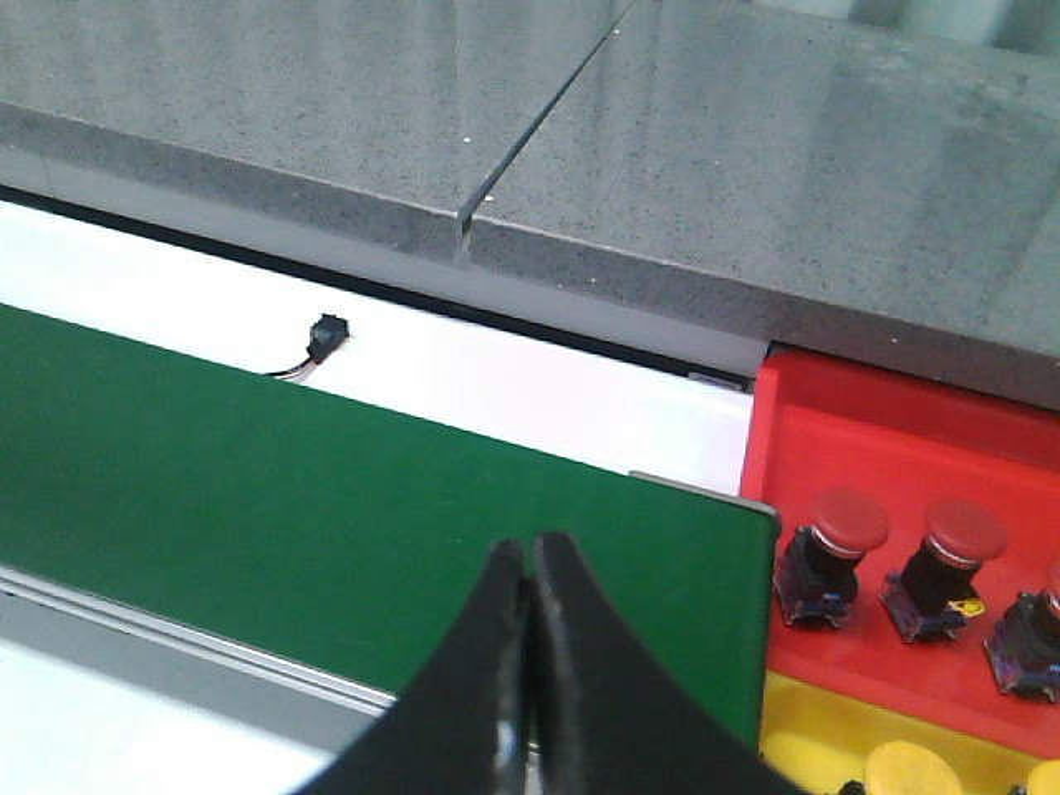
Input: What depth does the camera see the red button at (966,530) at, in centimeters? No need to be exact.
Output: 40 centimeters.
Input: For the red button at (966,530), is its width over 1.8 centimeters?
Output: Yep.
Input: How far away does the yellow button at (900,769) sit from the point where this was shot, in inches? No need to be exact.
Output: 12 inches.
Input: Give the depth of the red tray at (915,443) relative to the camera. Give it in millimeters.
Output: 558 millimeters.
